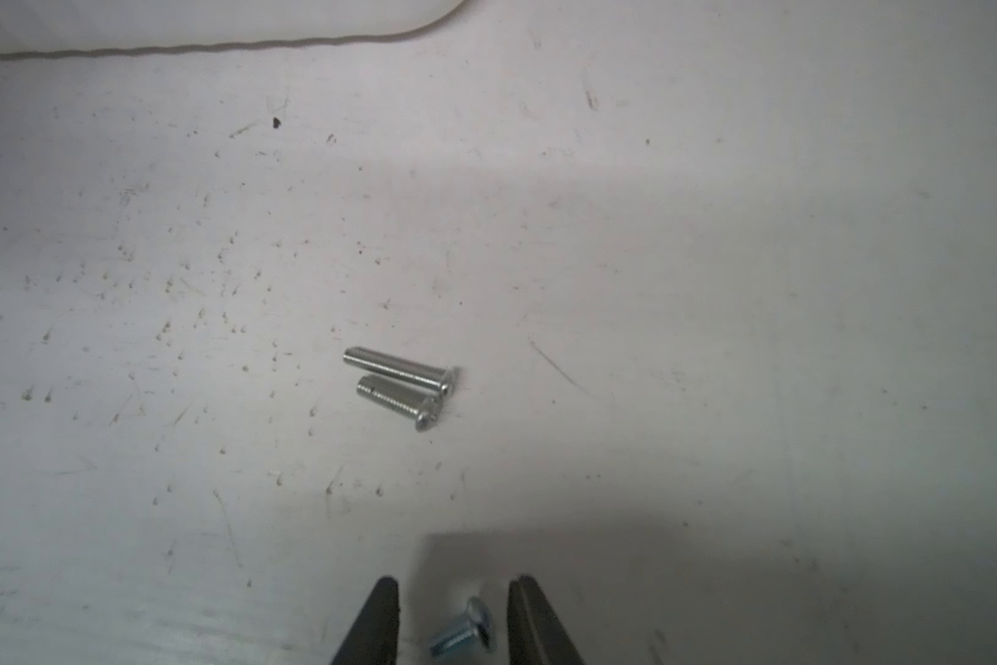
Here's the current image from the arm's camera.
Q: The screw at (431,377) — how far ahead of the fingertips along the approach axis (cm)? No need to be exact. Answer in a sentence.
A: Measured along the approach axis, the fingertips are short of the screw at (431,377) by 4 cm.
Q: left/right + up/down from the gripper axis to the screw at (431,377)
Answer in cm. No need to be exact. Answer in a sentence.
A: In the gripper's frame, pointing the fingers straight at the screw at (431,377) calls for a shift of 1 cm to the left and 3 cm up.
